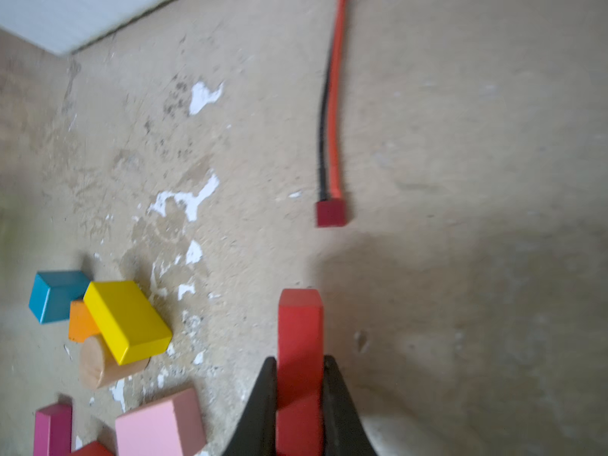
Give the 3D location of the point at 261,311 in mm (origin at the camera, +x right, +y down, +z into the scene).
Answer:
(-23, 41, 135)

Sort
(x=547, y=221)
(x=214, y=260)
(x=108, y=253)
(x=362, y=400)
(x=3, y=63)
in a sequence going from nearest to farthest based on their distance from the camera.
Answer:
(x=547, y=221), (x=362, y=400), (x=214, y=260), (x=108, y=253), (x=3, y=63)

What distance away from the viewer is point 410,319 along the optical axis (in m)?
0.10

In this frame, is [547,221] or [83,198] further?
[83,198]

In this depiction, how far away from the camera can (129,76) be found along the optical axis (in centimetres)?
21.7

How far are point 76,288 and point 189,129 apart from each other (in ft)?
0.52

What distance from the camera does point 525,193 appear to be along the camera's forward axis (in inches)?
3.55

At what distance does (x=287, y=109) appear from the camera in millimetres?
138

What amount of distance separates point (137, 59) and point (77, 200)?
137 mm

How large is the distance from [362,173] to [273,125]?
0.06 m

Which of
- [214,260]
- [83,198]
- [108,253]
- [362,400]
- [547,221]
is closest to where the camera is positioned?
[547,221]

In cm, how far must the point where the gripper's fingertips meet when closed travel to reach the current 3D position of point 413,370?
4.6

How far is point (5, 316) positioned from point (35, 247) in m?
0.11

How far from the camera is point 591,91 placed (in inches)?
3.35

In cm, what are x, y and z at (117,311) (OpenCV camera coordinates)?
(-11.5, 4.8, 15.5)

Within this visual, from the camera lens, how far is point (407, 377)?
10.1cm

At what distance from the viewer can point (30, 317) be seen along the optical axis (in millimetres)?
269

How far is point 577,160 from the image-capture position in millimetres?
85

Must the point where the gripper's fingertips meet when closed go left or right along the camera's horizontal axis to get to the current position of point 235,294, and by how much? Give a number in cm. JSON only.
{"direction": "left", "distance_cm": 3.5}

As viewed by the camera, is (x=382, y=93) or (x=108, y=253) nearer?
(x=382, y=93)

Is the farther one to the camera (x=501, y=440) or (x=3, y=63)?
(x=3, y=63)

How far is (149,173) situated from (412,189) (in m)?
0.18

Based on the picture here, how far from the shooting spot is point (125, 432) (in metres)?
0.16

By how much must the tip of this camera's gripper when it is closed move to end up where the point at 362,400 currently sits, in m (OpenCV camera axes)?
(0.028, 0.017, 0.013)

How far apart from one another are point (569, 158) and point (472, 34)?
0.183ft

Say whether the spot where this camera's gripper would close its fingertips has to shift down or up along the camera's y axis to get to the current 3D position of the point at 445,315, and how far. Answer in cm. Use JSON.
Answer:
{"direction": "up", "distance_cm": 1.9}

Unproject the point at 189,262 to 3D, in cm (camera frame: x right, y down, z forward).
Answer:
(-7.3, 2.1, 16.2)
